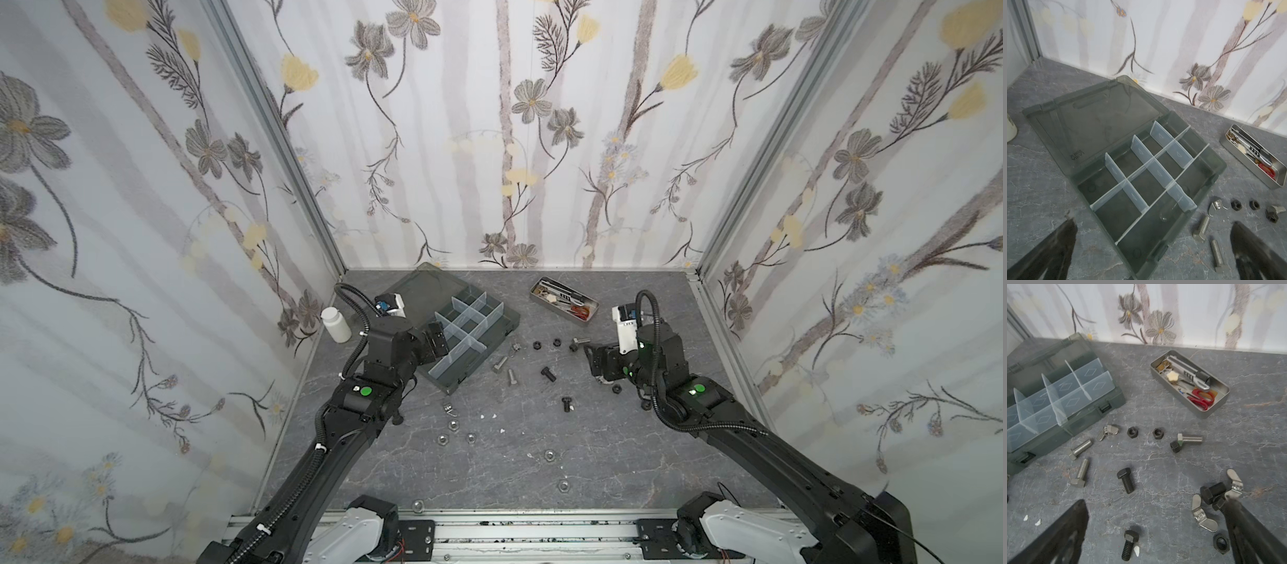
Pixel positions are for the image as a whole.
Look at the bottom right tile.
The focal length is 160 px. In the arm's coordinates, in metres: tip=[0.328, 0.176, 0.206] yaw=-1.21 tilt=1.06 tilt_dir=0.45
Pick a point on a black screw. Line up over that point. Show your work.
Black screw: at (1130, 544)
Where the gripper would land: (1174, 522)
Offset right in the picture: about -0.070 m
Offset up in the picture: about -0.026 m
Picture right, in the arm's axes = (cos(yaw), sin(yaw)) = (cos(-1.21), sin(-1.21)) = (0.353, -0.936)
Picture up, in the arm's axes = (-sin(yaw), cos(yaw)) = (0.936, 0.353)
Move = offset right * picture right + offset up * picture up = -0.070 * (0.353, -0.936) + (-0.026) * (0.936, 0.353) = (-0.049, 0.056) m
New position = tip + move = (0.328, 0.176) + (-0.049, 0.056) = (0.279, 0.232) m
Distance to move = sqrt((-0.049)^2 + 0.056^2) = 0.074 m
Lined up to begin with (within 0.02 m)? 0.074 >= 0.02, so no
